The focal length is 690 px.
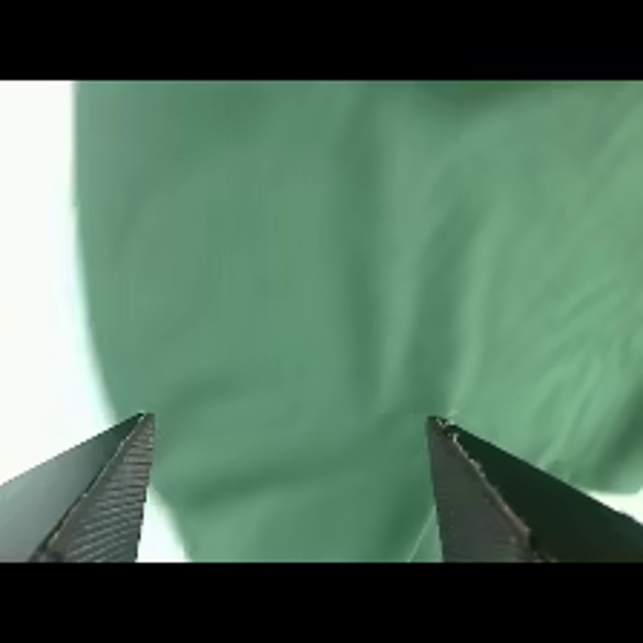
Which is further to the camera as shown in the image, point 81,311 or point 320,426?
point 320,426

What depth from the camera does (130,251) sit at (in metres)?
0.238

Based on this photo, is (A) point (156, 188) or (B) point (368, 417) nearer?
(A) point (156, 188)

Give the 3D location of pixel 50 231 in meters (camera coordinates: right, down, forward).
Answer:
(-0.080, -0.032, 0.220)

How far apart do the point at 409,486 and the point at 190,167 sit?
0.227 m

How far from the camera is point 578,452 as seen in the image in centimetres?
46.4

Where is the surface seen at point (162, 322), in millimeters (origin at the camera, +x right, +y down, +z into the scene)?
(-51, -4, 257)

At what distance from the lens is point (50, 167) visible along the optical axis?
0.212m

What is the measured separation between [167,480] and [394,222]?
5.76 inches

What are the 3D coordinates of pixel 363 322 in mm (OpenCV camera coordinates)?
(29, -4, 312)

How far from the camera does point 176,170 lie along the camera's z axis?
235 mm

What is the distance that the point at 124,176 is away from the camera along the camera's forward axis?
22.6cm

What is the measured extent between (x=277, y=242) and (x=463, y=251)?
0.335 ft

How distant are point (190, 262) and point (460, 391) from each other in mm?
182

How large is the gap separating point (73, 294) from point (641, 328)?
0.351 metres

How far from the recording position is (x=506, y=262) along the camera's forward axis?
1.126 feet

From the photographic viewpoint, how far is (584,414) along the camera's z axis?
44.4 centimetres

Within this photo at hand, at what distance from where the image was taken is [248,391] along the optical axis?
29.4cm

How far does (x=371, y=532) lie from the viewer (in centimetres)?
38.5

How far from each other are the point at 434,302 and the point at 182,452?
137mm
